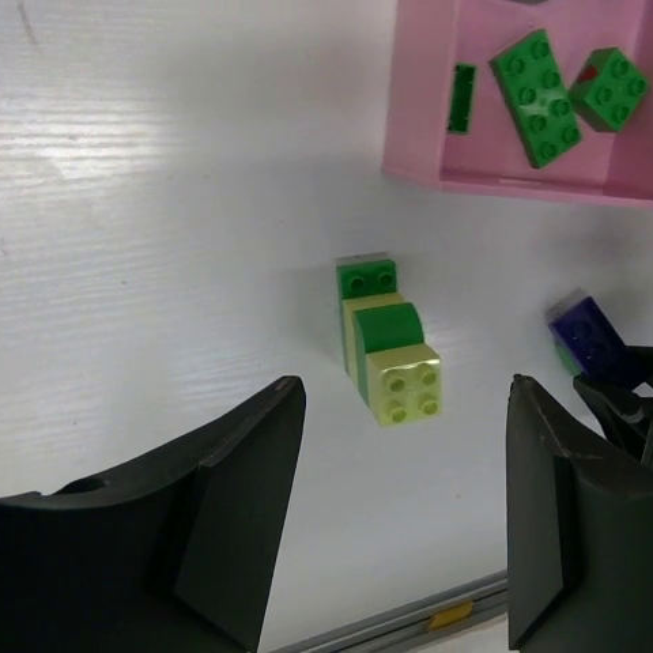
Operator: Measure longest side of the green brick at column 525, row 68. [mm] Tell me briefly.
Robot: At its longest, the green brick at column 525, row 68 measures roughly 63 mm.
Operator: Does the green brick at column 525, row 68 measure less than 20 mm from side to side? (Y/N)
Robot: N
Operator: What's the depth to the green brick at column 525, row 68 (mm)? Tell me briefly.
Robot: The green brick at column 525, row 68 has a depth from the camera of 272 mm.
